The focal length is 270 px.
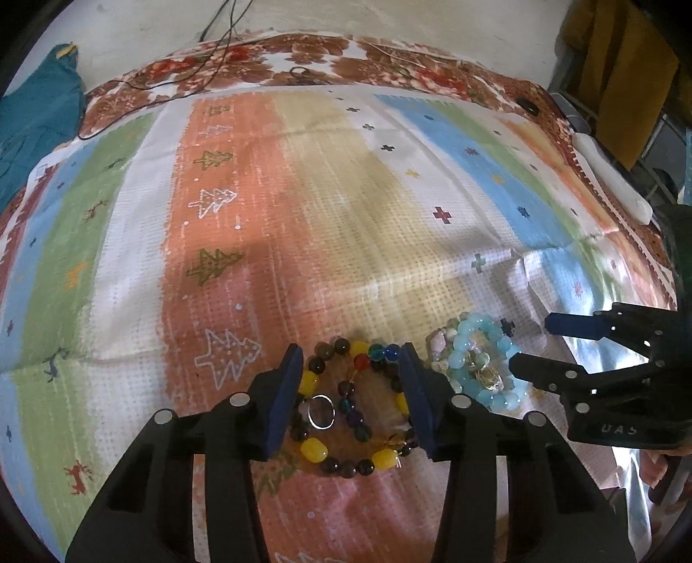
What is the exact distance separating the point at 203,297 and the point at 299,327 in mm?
66

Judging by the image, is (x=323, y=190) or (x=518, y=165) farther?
(x=518, y=165)

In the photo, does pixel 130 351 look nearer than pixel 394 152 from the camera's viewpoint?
Yes

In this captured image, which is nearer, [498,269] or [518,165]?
[498,269]

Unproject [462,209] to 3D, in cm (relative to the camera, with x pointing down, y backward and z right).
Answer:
(-7.4, -23.4, 10.8)

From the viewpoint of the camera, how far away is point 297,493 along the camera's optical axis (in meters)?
0.104

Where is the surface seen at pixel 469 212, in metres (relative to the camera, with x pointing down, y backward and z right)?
(-0.071, -0.234, 0.116)

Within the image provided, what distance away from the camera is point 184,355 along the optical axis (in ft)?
0.428

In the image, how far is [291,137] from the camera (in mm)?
259

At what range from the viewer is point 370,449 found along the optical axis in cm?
12.4

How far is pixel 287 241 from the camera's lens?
0.603ft

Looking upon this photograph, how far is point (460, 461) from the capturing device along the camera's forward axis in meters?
0.051

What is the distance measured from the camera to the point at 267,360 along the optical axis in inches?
5.60

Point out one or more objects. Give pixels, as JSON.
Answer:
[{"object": "multicoloured bead bracelet", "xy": [310, 448]}, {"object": "teal garment", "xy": [33, 116]}, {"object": "silver ring", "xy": [321, 410]}, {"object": "pale blue bead bracelet", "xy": [469, 334]}, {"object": "black cable", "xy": [229, 31]}]

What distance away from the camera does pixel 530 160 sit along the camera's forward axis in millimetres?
390

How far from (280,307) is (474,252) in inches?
6.20

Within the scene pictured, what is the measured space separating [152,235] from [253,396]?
6.61 inches

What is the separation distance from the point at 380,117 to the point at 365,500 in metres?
0.424
